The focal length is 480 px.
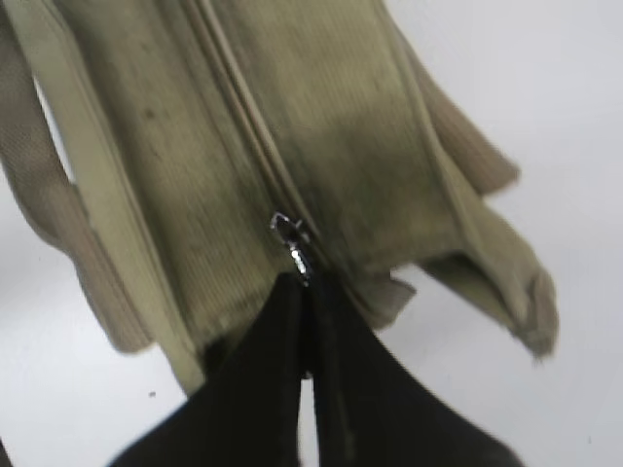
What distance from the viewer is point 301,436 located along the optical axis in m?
0.282

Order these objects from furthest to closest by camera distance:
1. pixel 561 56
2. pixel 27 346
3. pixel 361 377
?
1. pixel 561 56
2. pixel 27 346
3. pixel 361 377

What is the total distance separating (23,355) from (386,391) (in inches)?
10.55

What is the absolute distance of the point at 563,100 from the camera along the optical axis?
32.9 centimetres

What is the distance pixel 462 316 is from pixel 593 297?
90 mm

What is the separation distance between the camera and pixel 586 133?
329mm

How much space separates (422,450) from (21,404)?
0.284 metres

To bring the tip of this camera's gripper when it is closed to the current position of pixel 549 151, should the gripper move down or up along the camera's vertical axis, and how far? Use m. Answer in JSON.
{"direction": "up", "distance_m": 0.069}

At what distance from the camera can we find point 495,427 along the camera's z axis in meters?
0.297

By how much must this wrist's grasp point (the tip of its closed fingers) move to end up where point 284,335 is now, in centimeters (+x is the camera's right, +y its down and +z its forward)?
(-0.4, -0.3, -3.2)

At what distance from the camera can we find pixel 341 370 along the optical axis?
7.8 cm

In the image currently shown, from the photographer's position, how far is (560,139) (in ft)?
1.069

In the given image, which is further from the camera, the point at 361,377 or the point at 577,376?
the point at 577,376

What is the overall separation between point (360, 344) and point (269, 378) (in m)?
0.019

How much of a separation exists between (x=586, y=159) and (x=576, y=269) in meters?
0.075

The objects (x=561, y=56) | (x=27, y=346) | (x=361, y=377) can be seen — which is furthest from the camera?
(x=561, y=56)

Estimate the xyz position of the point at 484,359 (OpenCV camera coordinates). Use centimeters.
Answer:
(10.7, 9.0, 30.1)

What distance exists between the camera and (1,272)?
10.75 inches

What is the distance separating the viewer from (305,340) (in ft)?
0.363

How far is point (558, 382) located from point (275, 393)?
29.4 centimetres

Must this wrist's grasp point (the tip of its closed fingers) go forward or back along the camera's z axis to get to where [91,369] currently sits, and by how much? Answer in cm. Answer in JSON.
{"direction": "forward", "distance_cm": 15.1}

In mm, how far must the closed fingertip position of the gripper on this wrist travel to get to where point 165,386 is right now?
190

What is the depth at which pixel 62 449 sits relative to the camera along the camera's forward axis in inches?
10.48

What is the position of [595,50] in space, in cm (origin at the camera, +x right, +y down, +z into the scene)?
(19.7, -11.6, 33.8)

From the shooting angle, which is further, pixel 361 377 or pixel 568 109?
pixel 568 109

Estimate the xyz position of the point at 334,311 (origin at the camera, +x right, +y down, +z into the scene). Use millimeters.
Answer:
(4, 20, 97)
